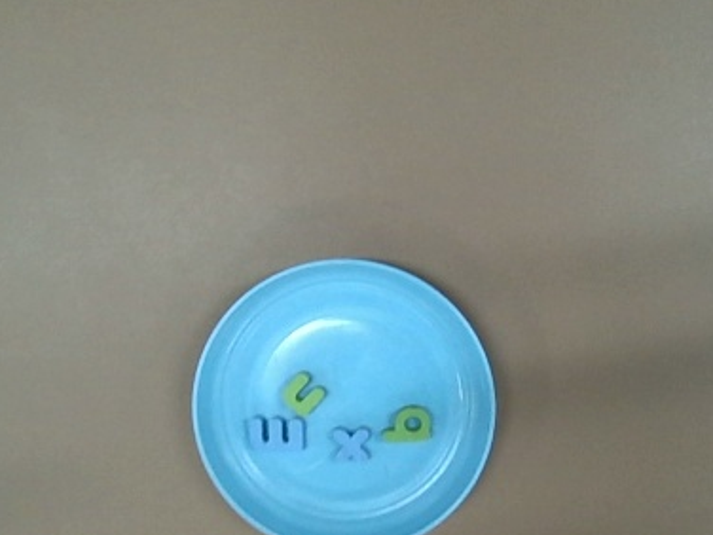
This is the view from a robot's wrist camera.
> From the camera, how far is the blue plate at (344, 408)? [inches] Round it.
20 inches.
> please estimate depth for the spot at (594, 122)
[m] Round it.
0.49 metres.
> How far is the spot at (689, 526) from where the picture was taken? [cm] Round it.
50 centimetres.
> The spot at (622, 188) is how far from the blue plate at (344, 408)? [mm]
240 millimetres.
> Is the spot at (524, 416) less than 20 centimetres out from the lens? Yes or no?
No.
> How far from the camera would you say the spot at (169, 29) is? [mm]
498 millimetres.
